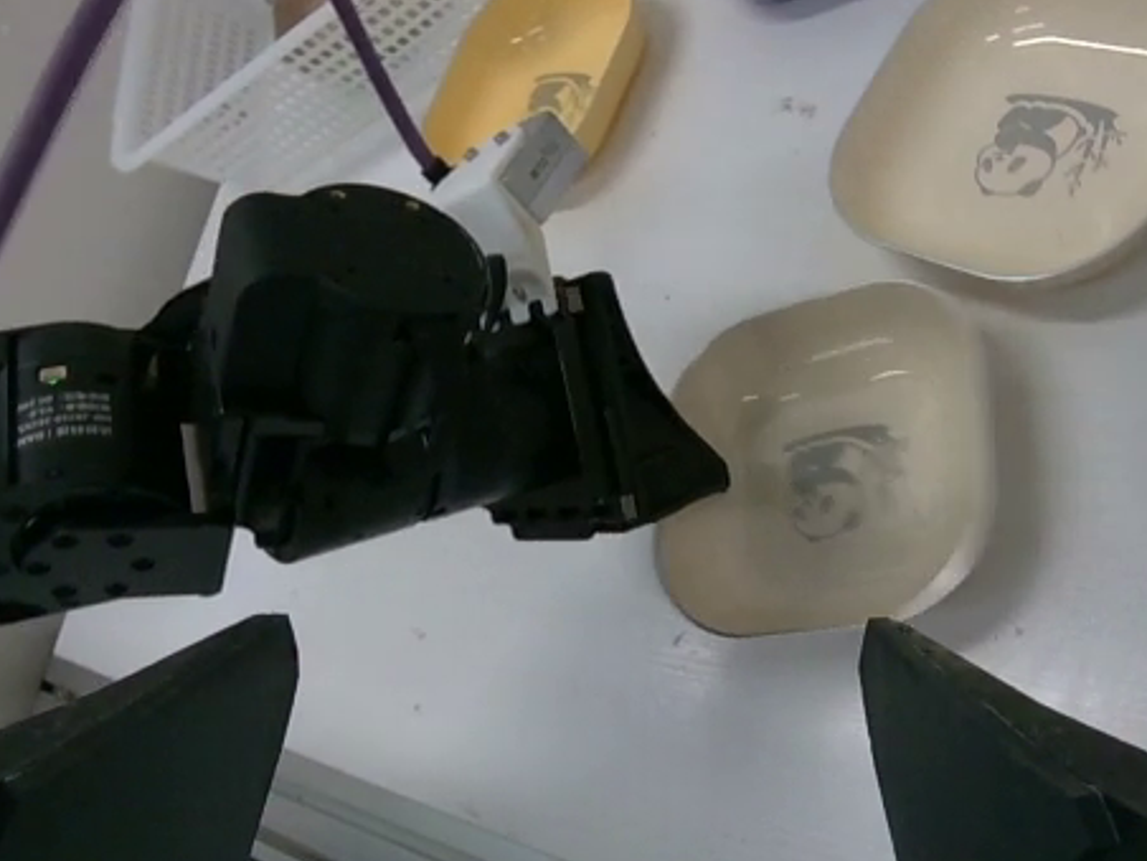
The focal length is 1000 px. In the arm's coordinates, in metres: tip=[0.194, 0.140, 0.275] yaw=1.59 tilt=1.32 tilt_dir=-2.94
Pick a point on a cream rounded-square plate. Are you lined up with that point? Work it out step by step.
Cream rounded-square plate: pixel (1036, 110)
Where the gripper would land if lowered vertically: (1033, 802)
Gap right in the image ≈ 0.046 m
Gap up in the image ≈ 0.283 m
Image right, in the arm's axes = (cos(yaw), sin(yaw)) = (cos(1.59), sin(1.59)) = (-0.019, 1.000)
Image up, in the arm's axes = (-sin(yaw), cos(yaw)) = (-1.000, -0.019)
Move = gap right × image right + gap up × image up = 0.046 × (-0.019, 1.000) + 0.283 × (-1.000, -0.019) = (-0.284, 0.041) m
New position = tip + move = (0.194, 0.140) + (-0.284, 0.041) = (-0.090, 0.181) m
Distance to move = √((-0.284)² + 0.041²) = 0.287 m
Lined up (within 0.02 m)? 0.287 ≥ 0.02, so no
